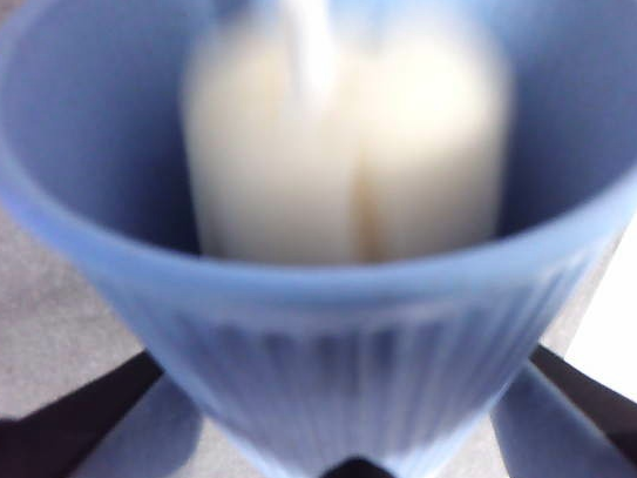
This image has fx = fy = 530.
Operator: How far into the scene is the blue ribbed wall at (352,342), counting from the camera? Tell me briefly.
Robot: Roughly 54 millimeters from the viewpoint.
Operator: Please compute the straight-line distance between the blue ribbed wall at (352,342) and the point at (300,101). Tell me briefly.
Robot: 64 millimeters
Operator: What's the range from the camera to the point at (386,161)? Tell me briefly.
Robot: About 108 millimeters from the camera.
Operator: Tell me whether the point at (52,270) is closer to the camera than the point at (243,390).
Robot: nope
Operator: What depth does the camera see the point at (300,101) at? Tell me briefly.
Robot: Estimated at 105 millimeters.
